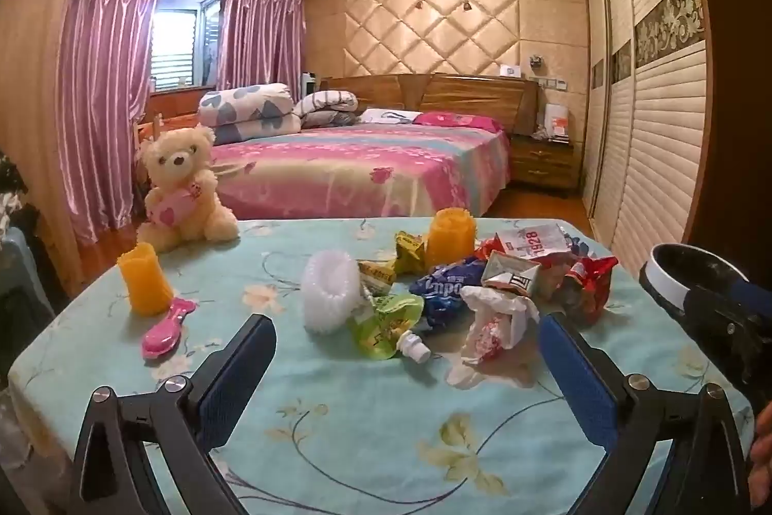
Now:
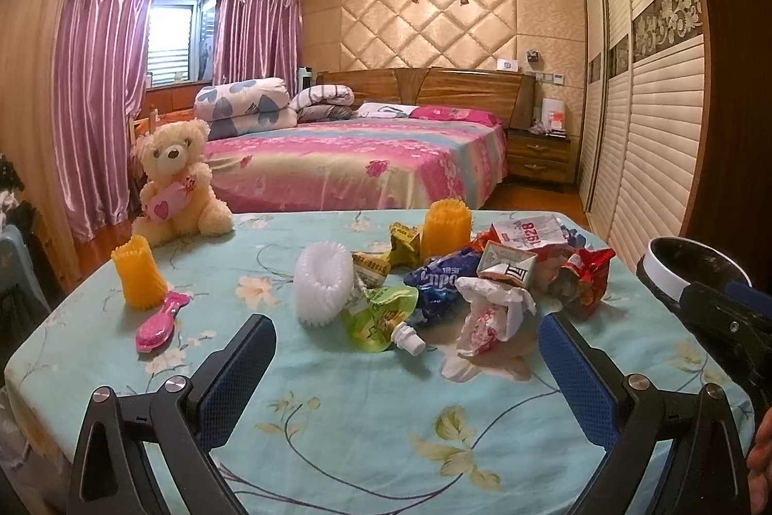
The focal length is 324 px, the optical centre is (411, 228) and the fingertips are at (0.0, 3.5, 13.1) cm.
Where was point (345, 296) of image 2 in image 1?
[352, 304]
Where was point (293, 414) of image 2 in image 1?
[300, 421]
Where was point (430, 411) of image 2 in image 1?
[435, 418]
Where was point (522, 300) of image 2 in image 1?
[526, 308]
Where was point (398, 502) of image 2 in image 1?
[404, 507]
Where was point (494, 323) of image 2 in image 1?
[498, 331]
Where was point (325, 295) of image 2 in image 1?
[332, 304]
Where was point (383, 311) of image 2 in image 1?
[389, 319]
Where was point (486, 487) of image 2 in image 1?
[491, 491]
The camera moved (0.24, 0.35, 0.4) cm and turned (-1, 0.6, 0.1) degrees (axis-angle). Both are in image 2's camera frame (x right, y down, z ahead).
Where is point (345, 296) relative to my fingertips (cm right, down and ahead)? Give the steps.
In image 1: (352, 304)
Lens distortion: small
With the camera's turn undone = (352, 304) rotated by (1, -0.6, -0.1) degrees = (349, 298)
Disparity in x = 349 - 345 = 4 px, too small to triangulate
Depth by eye: about 29.3 cm
Right of the camera: about -6.1 cm
Down from the camera: about 6.3 cm
From the fingertips = (right, down, depth) - fingertips = (-6.1, 6.3, 29.3) - (0.0, 3.5, 13.1) = (-6.1, 2.8, 16.2) cm
Would closing now pinch that exact spot? no
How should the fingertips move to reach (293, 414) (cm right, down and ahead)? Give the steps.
In image 1: (300, 421)
Lens distortion: too large to triangulate
Depth by eye: about 19.6 cm
Right of the camera: about -8.6 cm
Down from the camera: about 13.6 cm
From the fingertips = (right, down, depth) - fingertips = (-8.6, 13.6, 19.6) - (0.0, 3.5, 13.1) = (-8.6, 10.1, 6.5) cm
Would closing now pinch that exact spot? no
